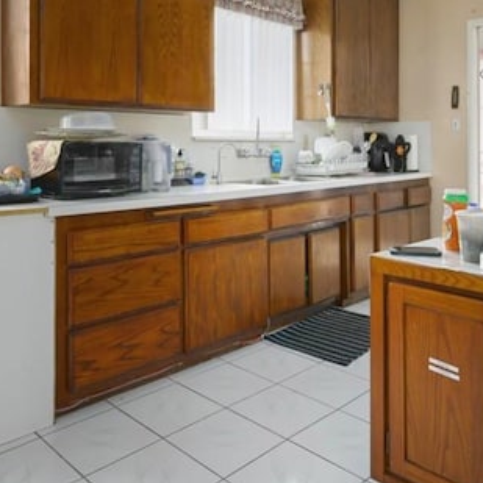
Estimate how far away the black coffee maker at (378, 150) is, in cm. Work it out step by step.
Endpoints: (380, 132), (380, 172)
Real size ≈ 35.5 cm
Size in the image = 172 − 132 = 40 px
Focal length ≈ 540 px
Depth = focal length × real size / size in the image = 540 × 35.5 / 40 = 479.2 cm
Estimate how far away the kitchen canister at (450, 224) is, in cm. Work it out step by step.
Endpoints: (455, 188), (454, 252)
Real size ≈ 19.9 cm
Size in the image = √((455 − 454)² + (252 − 188)²) = 64 px
Depth = focal length × real size / size in the image = 540 × 19.9 / 64 = 167.9 cm
